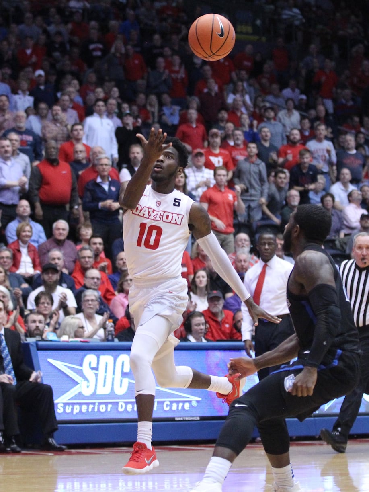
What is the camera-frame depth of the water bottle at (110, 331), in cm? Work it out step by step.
Edge pixels: (110, 318), (110, 341)
Physical size across the view ≈ 32.4 cm
Size in pixels = 341 − 318 = 23 px
Focal length ≈ 880 px
Distance from the camera = focal length × physical size / size in pixels = 880 × 32.4 / 23 = 1239.7 cm
